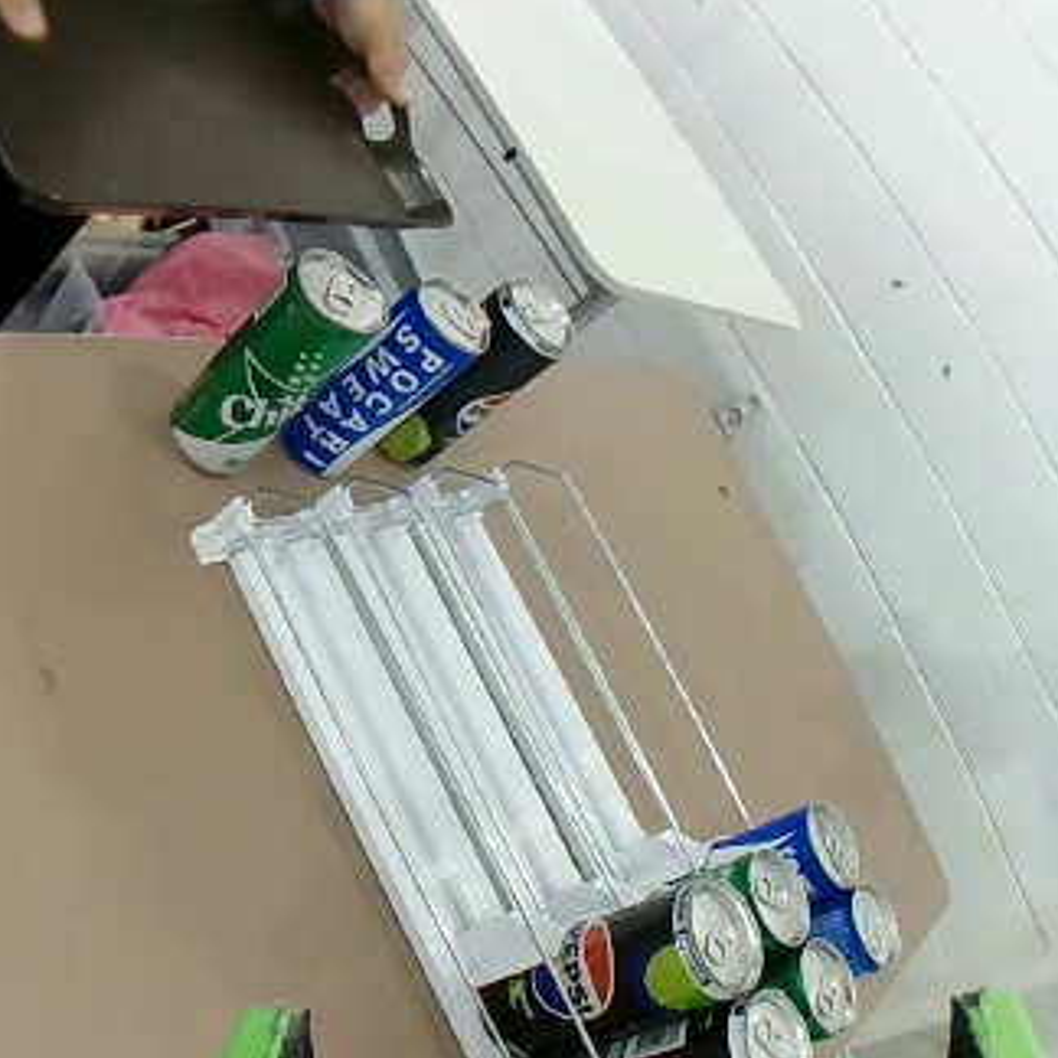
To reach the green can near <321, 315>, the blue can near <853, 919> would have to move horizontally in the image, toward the left.
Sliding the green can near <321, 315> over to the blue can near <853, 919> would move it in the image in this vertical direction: down.
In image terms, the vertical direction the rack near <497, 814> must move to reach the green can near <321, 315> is up.
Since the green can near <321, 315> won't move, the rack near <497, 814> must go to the left in the image to meet it.
